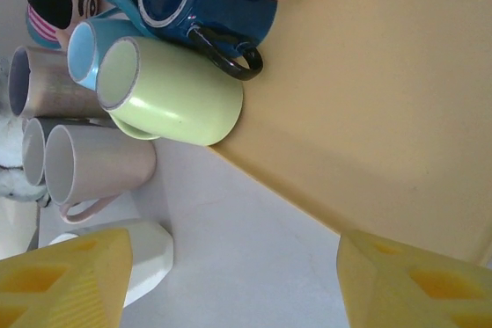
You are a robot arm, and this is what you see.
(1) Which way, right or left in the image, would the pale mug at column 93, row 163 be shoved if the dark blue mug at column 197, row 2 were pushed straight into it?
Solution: left
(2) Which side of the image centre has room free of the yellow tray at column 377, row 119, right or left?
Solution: left
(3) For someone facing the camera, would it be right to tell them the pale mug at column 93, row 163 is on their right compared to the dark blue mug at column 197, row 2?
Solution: yes
